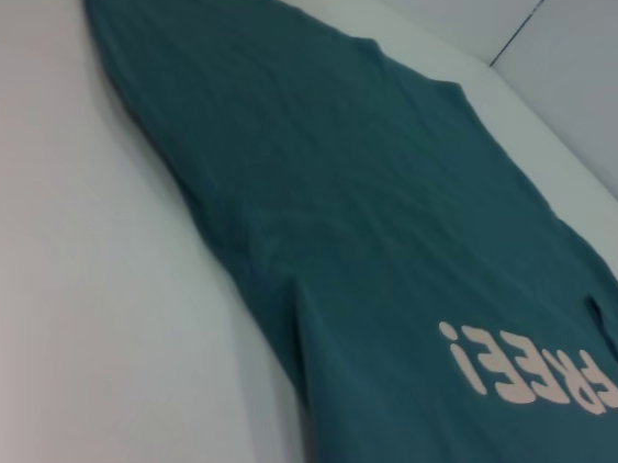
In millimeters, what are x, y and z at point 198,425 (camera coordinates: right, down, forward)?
(-39, 68, 236)

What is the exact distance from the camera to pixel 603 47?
1.091 meters

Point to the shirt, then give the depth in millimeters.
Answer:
(389,241), 436 millimeters

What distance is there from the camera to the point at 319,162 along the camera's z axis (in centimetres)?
46.8

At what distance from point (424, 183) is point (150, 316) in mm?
347

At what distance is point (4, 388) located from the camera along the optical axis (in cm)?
20.4

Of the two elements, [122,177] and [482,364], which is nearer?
[122,177]

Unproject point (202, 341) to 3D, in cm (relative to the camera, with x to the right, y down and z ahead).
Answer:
(-4.3, 4.4, 26.8)

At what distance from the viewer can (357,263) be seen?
15.32 inches

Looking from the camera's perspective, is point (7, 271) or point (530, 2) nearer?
point (7, 271)

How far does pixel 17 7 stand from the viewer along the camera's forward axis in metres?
0.383

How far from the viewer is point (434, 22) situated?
45.49 inches

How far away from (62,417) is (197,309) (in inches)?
3.22

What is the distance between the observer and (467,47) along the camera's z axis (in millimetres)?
1215

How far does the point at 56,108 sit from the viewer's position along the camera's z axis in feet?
1.087

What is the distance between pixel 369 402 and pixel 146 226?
0.126 m

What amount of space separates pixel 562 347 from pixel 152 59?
0.338m

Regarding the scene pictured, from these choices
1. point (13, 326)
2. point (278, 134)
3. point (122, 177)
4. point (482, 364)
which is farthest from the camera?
point (278, 134)
